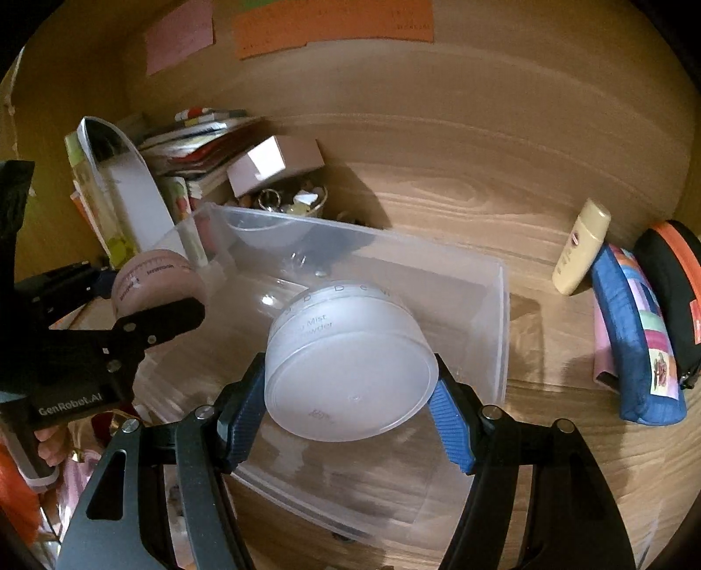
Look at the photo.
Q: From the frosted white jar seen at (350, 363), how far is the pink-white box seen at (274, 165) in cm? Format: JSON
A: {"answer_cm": 19.6}
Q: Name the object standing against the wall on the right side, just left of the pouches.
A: It is a small cream-coloured bottle.
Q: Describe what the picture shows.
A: A gripper with blue pads holds a round white container over a clear plastic bin on a wooden surface, with another gripper at the left and assorted items around the back.
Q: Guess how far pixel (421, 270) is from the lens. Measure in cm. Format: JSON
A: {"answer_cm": 17.6}
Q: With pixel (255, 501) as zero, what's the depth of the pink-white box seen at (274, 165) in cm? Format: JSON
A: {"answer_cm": 8.9}
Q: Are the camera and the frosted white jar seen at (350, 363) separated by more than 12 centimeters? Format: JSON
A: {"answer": false}
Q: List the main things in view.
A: Clear plastic bin, white jar, grippers, bottle, pouches, books, paper notes
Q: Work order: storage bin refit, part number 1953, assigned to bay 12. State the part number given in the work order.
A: The part number is 1953.
